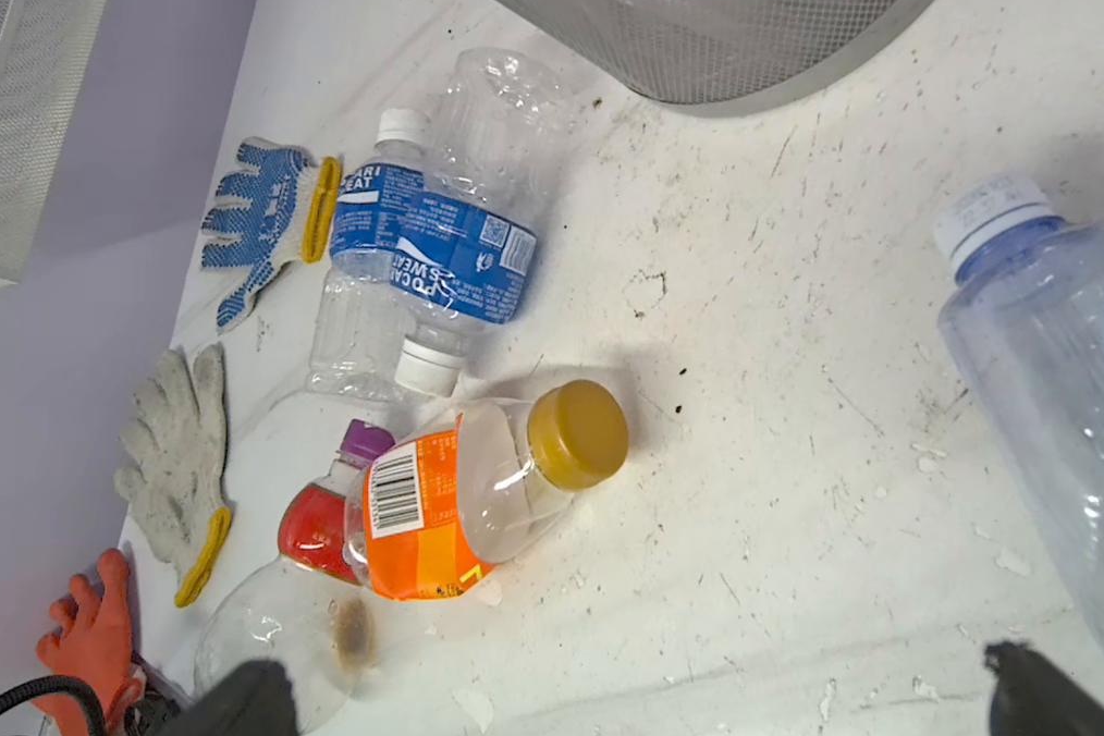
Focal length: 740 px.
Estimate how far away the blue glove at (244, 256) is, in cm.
57.7
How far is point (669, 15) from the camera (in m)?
0.266
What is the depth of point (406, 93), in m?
0.520
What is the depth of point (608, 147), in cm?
37.9
